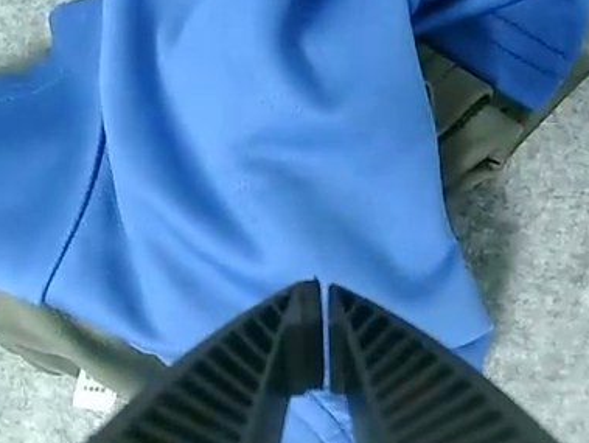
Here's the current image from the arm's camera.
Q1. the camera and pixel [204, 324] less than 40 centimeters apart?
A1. yes

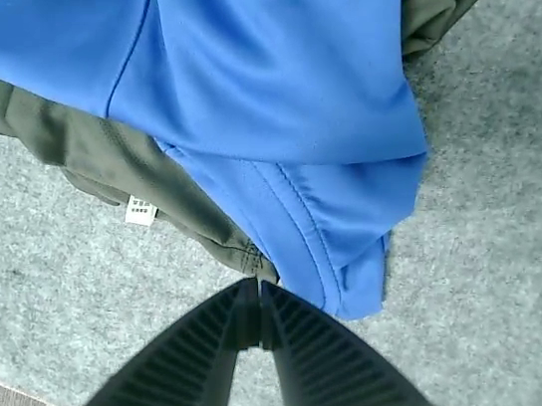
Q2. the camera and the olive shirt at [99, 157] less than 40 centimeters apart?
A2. yes

